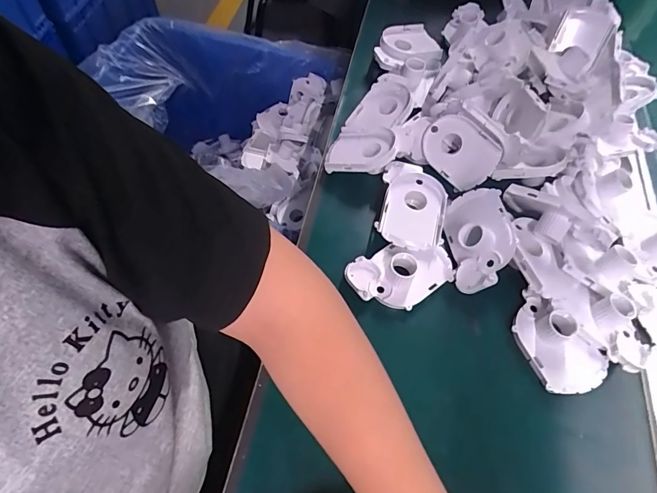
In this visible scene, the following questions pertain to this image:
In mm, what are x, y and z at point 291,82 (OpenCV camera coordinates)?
(-72, -325, 802)

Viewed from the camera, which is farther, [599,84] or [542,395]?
[599,84]

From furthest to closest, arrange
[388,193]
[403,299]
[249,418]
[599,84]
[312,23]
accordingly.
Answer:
[312,23] → [599,84] → [388,193] → [403,299] → [249,418]

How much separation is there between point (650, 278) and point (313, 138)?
1.788 feet

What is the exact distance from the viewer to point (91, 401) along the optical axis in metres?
0.229

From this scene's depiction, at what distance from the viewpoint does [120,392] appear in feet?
0.794

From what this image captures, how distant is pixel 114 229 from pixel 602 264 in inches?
17.12

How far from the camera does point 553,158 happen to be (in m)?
0.462

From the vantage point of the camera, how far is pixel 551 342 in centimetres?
38.2

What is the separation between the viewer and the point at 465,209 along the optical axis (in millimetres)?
427

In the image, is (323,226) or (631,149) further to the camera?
(631,149)

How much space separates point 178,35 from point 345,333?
0.741m

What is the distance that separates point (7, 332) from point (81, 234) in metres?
0.056

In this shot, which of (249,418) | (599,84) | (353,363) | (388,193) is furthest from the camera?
(599,84)

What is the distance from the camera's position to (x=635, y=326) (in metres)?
0.387

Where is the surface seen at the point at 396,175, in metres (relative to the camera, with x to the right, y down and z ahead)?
(0.075, -0.078, 0.446)

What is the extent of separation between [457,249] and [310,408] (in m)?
0.234

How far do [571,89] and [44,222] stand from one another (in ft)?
1.778

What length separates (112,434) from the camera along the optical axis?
0.807 feet

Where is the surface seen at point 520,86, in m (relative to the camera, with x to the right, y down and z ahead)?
(0.215, -0.180, 0.454)

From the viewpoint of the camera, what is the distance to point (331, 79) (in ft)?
2.537

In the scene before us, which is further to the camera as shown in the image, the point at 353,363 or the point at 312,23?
the point at 312,23

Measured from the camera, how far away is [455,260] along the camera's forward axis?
1.379 feet
